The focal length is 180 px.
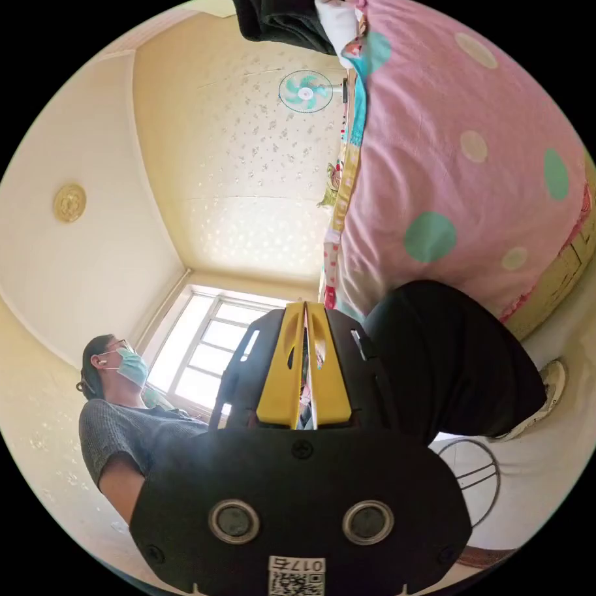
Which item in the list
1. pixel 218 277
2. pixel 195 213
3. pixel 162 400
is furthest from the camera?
pixel 218 277

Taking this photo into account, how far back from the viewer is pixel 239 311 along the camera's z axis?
2.950 meters

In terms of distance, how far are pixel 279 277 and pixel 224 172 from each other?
67.88 inches

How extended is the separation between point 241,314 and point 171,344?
4.260 ft

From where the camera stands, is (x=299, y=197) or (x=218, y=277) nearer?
(x=299, y=197)

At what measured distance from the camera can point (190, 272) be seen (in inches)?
126.01

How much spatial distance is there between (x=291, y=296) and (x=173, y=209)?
90.84 inches

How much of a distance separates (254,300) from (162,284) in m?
1.699

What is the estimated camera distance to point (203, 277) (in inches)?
122.98

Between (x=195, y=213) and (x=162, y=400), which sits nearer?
(x=162, y=400)

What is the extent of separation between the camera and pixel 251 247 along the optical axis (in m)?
2.560

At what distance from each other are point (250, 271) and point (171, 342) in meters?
1.786

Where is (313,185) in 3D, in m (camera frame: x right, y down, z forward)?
(0.152, -1.183, 1.711)

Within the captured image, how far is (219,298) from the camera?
10.079 ft

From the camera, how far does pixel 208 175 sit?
178.9 centimetres

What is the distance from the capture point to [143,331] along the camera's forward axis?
226.1 centimetres

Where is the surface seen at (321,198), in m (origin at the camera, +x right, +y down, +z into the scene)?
(0.249, -1.073, 1.808)

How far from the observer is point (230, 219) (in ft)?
7.425

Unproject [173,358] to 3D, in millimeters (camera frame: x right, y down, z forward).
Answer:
(-1930, 912, 2351)

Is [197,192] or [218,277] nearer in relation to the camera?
[197,192]

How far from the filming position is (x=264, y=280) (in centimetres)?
303.1

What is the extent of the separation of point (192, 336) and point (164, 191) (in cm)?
227.7

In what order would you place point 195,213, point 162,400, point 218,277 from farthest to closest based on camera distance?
point 218,277, point 195,213, point 162,400
